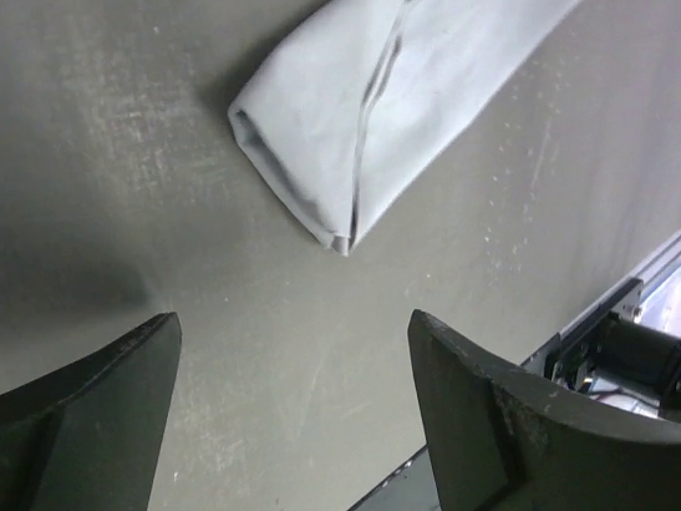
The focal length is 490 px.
The camera is separated from the cloth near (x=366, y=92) by 7.0 inches.
The side-to-side move that centers the gripper on the cloth is 1.1 inches to the right.
